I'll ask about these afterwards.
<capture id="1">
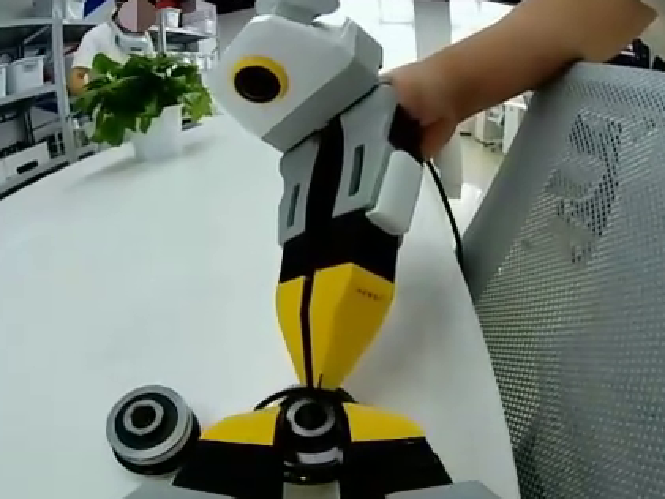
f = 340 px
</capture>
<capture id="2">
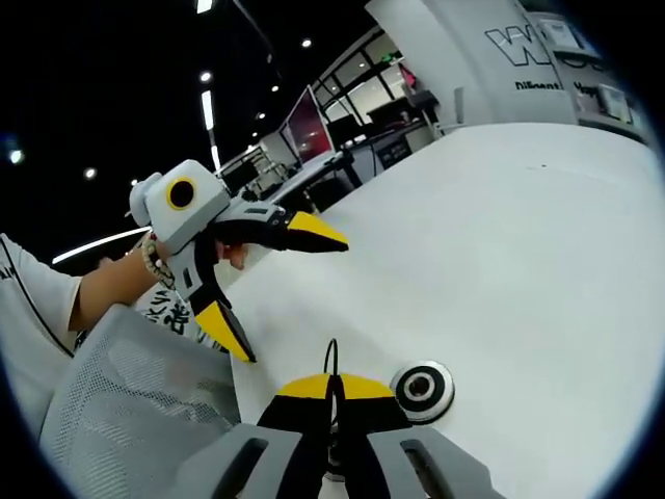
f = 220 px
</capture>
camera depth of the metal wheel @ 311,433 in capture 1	11.0cm
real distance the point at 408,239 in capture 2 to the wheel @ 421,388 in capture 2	19.8cm
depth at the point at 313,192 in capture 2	197.8cm
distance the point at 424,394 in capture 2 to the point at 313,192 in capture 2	202.7cm
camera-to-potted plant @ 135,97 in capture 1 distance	61.7cm
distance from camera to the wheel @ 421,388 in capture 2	11.0cm
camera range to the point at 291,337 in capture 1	13.6cm
